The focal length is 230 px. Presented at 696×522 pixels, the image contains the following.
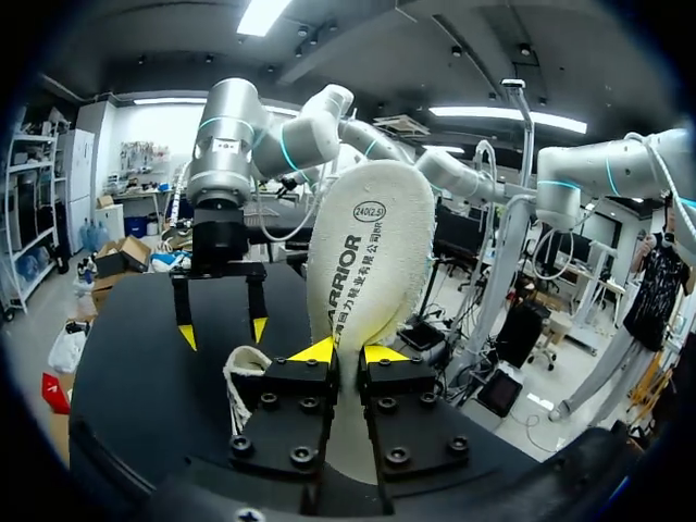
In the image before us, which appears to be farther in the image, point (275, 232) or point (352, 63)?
point (352, 63)

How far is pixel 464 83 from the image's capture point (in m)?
2.767

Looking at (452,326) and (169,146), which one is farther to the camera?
(169,146)

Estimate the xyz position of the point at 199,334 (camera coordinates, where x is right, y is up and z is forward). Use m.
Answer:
(-0.330, -0.172, 0.404)

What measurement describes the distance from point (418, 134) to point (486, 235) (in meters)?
4.830

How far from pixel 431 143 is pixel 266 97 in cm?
400.6

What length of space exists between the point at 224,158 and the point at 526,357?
1680mm

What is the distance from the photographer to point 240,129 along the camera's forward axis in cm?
27.6

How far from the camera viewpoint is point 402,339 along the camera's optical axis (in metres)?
1.201

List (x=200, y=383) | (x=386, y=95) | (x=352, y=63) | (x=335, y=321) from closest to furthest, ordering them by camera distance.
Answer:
(x=335, y=321), (x=200, y=383), (x=352, y=63), (x=386, y=95)

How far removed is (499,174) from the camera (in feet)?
14.545

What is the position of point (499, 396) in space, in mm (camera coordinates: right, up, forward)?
(702, -662, 758)

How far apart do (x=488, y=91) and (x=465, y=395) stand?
4433 millimetres

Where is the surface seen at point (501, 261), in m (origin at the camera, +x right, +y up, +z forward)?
(0.661, -0.026, 0.848)

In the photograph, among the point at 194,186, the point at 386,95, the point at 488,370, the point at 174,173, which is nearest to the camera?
the point at 194,186

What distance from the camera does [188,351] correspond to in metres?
0.347

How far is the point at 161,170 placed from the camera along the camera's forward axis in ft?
10.415

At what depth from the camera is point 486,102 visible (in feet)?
10.166

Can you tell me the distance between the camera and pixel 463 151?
180.88 inches

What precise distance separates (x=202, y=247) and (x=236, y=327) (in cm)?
32.1

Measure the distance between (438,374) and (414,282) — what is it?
1.339 meters

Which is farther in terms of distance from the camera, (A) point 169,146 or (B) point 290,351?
(A) point 169,146

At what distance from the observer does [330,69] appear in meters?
3.315
